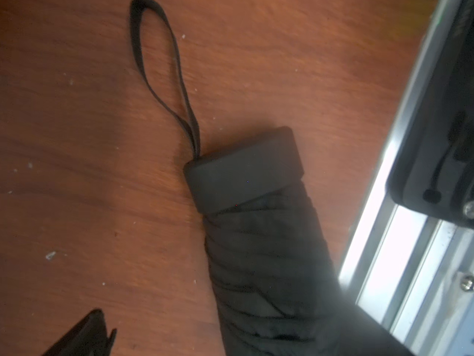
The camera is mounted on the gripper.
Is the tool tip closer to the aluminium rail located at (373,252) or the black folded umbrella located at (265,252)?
The black folded umbrella.

